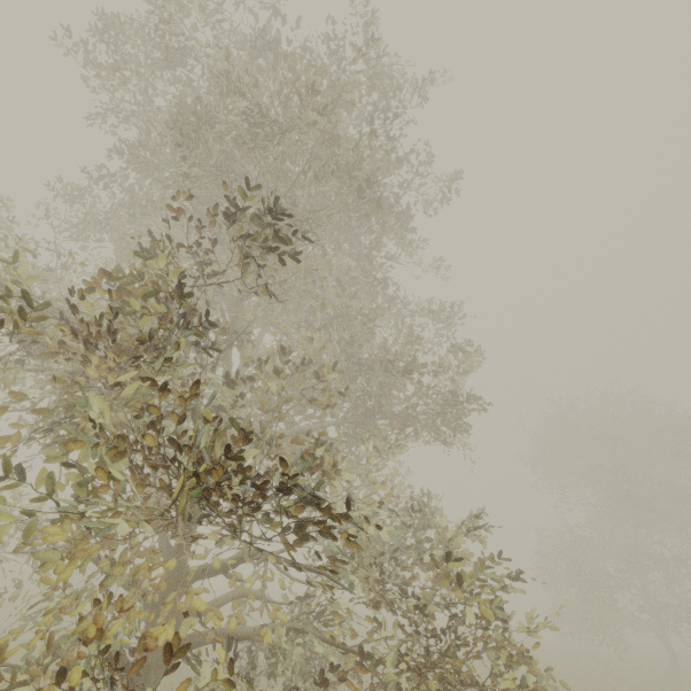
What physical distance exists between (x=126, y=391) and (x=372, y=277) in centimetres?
741

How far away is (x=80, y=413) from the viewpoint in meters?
2.73

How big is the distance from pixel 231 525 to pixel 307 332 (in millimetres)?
2628

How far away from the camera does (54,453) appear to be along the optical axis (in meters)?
2.56

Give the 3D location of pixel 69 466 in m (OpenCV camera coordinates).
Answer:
(-2.01, 0.88, 2.64)

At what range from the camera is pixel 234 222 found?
3.40 m

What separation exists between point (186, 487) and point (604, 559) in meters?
32.6

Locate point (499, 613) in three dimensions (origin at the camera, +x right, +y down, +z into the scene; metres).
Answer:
(1.51, 2.63, 3.68)

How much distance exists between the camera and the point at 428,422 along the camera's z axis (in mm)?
7814

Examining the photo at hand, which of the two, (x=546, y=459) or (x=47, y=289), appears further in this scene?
(x=546, y=459)

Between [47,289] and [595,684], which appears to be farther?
[595,684]

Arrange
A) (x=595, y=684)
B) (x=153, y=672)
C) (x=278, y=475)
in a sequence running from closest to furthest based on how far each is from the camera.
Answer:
(x=278, y=475)
(x=153, y=672)
(x=595, y=684)

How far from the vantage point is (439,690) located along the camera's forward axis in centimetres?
421

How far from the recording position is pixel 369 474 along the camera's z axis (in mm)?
5166

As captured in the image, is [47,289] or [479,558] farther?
[47,289]

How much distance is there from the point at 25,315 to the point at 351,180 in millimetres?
5457

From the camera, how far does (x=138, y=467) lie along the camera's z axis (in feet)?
9.28

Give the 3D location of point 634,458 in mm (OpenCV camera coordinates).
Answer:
(20184, 7882, 26259)

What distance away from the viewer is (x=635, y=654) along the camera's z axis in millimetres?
29776

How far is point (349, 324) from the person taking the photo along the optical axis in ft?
29.2

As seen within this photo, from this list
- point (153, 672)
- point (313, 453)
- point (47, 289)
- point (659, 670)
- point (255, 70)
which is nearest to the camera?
point (313, 453)
